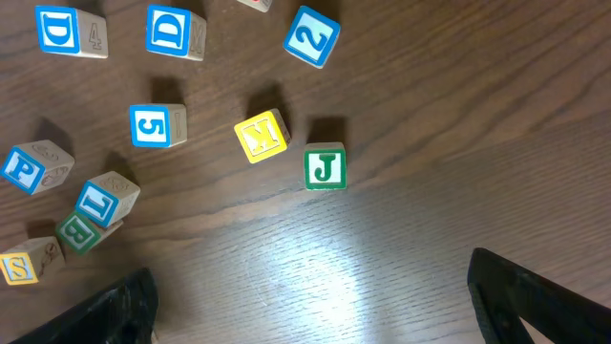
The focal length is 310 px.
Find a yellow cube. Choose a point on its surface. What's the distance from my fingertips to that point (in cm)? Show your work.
Where the fingertips would meet: at (302, 284), depth ≈ 9.5 cm
Yellow cube: at (262, 132), depth ≈ 22.0 cm
Ahead = object depth - fingertip depth = 22.0 - 9.5 = 12.5 cm
Right of the fingertips ≈ -2.9 cm
Down from the fingertips ≈ -6.2 cm
Total distance = √(ahead² + right² + down²) = √(12.5² + (-2.9)² + (-6.2)²) = 14.3 cm
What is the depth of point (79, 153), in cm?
26.7
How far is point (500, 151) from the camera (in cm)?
24.0
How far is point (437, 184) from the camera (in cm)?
25.0
